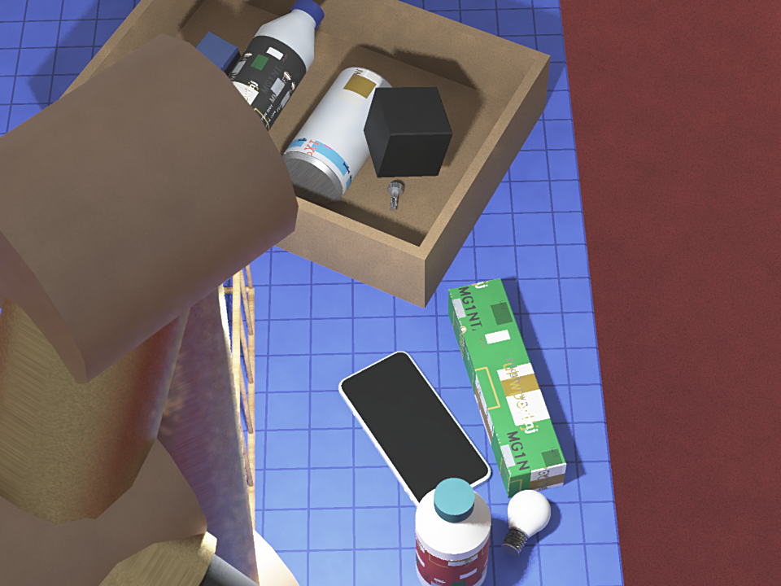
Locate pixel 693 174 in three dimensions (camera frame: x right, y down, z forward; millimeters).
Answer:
(489, -191, 2494)

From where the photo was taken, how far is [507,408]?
1.27 metres

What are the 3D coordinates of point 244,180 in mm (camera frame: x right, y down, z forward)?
(-59, -45, 623)

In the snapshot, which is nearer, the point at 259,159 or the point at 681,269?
the point at 259,159

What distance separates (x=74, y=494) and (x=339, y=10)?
92.2 cm

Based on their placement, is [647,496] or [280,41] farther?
[647,496]

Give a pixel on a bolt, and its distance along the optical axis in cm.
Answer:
[394, 193], 142.7 cm

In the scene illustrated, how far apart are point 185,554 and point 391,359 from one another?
62.9cm

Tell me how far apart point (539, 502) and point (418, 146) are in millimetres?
336

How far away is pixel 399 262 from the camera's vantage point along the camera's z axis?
4.365ft

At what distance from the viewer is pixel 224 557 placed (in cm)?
90.8

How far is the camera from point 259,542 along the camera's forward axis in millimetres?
1062

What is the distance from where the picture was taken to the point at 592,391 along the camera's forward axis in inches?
52.00

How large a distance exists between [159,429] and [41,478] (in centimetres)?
8.6

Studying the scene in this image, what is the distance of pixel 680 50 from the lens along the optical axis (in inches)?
104.15

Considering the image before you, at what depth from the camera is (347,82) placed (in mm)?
1432

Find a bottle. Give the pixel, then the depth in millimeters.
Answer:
[452, 535], 1141 millimeters

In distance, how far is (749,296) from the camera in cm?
236.1

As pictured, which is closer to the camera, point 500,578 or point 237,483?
point 237,483
